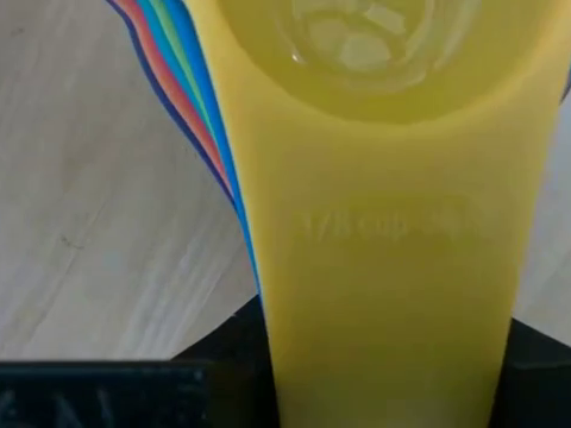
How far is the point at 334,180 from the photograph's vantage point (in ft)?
0.165

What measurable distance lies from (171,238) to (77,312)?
0.043 meters

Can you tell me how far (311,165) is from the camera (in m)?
0.050

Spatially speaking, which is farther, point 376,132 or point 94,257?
point 94,257

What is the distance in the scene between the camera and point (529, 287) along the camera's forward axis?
0.409 feet

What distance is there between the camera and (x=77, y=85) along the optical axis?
12.9 centimetres

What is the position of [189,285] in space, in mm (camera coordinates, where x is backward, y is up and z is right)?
(-134, -25, -32)

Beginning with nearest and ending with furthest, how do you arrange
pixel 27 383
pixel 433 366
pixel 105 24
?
1. pixel 27 383
2. pixel 433 366
3. pixel 105 24

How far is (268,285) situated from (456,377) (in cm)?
3.3

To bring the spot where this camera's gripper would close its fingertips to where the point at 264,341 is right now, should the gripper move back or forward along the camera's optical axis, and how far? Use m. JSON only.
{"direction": "back", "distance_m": 0.043}

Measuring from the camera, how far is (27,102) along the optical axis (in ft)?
0.431

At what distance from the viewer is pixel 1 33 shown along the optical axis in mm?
130

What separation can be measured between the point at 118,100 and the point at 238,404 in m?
0.111

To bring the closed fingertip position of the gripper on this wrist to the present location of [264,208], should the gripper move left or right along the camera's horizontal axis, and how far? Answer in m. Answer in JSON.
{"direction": "left", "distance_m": 0.021}

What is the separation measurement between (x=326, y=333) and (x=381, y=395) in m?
0.015

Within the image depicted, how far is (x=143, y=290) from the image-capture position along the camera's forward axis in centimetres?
13.6

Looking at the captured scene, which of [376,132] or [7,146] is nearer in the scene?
[376,132]

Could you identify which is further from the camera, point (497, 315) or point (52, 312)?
point (52, 312)

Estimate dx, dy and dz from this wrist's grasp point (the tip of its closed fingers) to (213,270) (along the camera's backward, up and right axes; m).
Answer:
(-0.025, 0.000, -0.042)

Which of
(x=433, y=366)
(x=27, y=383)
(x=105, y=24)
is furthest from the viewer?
(x=105, y=24)

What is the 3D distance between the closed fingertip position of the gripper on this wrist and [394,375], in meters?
0.049

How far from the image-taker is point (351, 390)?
0.203 ft

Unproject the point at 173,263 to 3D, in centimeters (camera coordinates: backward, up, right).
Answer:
(-13.4, -1.7, -3.8)

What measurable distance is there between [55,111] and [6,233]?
0.045 m

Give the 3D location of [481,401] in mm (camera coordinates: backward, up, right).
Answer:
(-60, -30, 32)

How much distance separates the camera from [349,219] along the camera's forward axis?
0.052 metres
